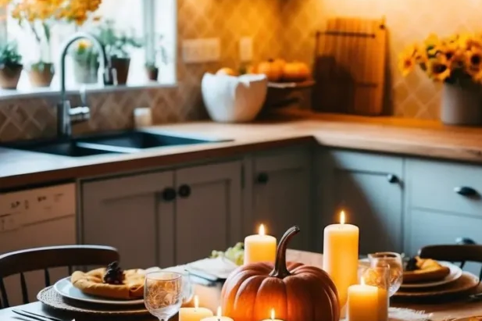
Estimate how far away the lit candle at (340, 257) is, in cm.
228.3
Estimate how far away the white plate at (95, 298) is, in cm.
230.9
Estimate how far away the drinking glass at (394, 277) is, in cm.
221.9
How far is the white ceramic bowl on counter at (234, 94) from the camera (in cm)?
464.1
